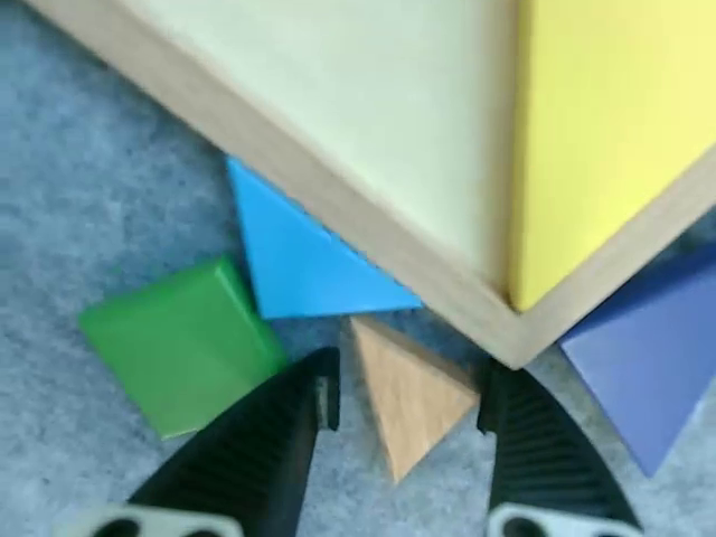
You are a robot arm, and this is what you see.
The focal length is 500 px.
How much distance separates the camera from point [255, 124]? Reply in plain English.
Point [255, 124] lies at roughly 0.086 metres from the camera.

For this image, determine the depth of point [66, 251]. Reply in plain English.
Seen from the camera, point [66, 251] lies at a depth of 0.105 metres.

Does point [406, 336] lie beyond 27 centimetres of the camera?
no

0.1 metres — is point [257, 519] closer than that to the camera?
yes

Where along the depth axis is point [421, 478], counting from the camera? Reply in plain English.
From the lens, point [421, 478] is about 0.132 metres away.

